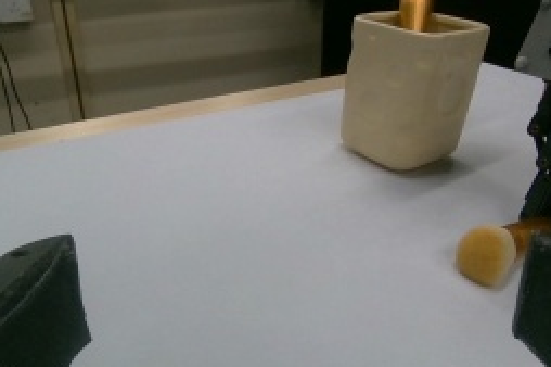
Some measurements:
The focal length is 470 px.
What's the distance between the gold ferrule at pixel <415, 5> and the cream square cup at pixel <413, 68>? Report lengths in cm. Round it. Write numbers in words. eight centimetres
Check whether the width of the cream square cup at pixel <413, 68> is under 22 centimetres. yes
I want to know how far the cream square cup at pixel <413, 68> is from the camera. Report lengths in cm. Round it. Write numbers in words. thirty-three centimetres
How far does the gold ferrule at pixel <415, 5> lie from the point of view of this shot? Report lengths in cm. Round it. Write numbers in words. thirty-seven centimetres
